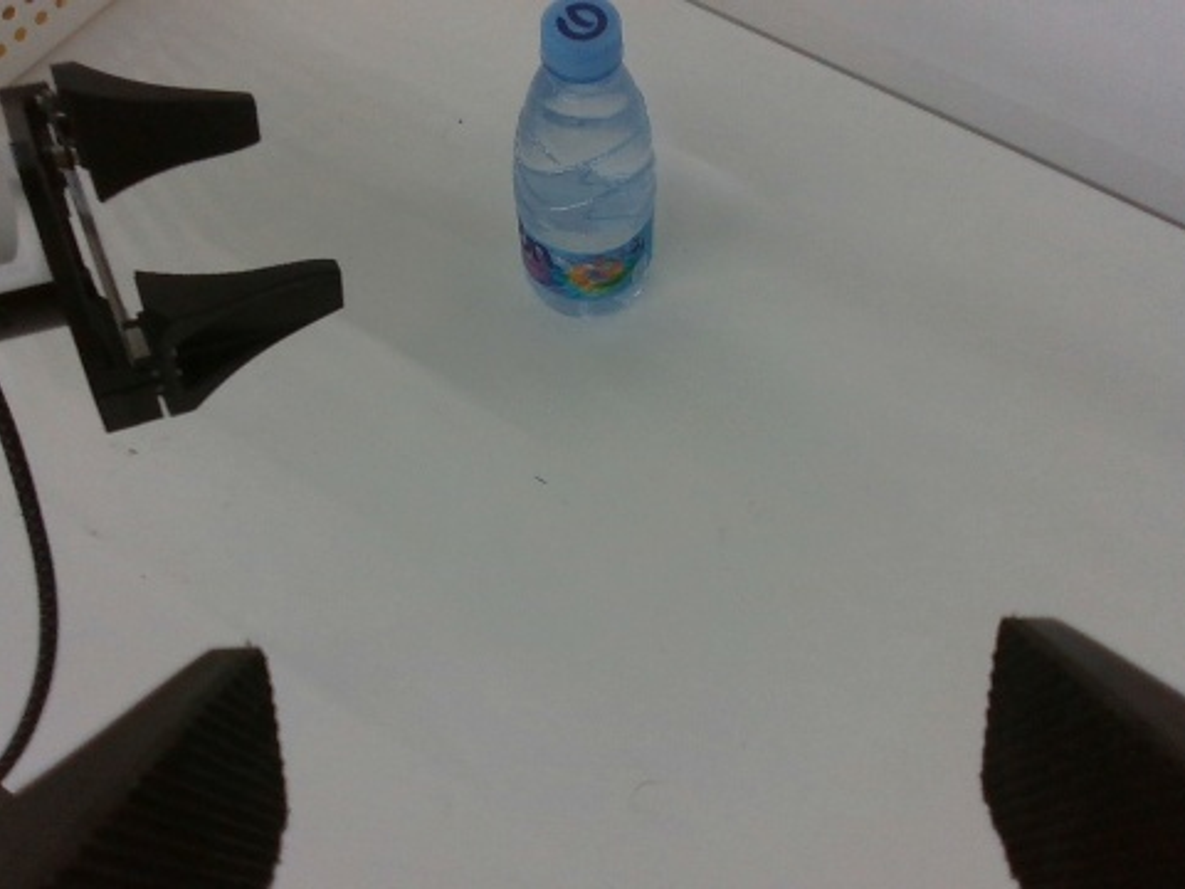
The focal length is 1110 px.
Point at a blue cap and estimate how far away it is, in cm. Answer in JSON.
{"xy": [571, 53], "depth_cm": 44.1}
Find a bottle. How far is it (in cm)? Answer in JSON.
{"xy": [581, 144], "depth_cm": 47.5}
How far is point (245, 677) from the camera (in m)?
0.115
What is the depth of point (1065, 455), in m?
0.535
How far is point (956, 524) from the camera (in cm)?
51.8
